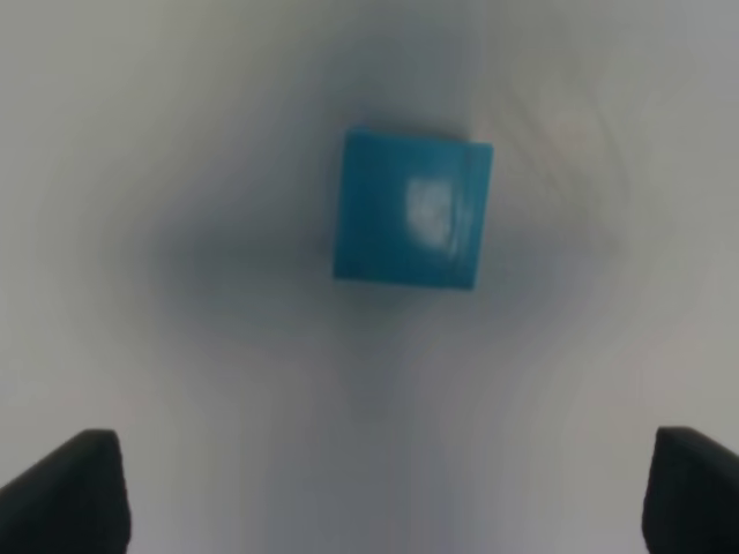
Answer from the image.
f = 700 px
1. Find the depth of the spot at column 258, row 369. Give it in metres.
0.239
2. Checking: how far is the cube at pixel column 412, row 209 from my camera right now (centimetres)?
19.3
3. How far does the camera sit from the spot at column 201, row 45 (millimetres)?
220
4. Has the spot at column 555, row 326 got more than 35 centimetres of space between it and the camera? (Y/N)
N
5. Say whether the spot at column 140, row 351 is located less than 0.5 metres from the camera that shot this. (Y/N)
Y
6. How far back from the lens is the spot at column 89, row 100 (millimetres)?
221
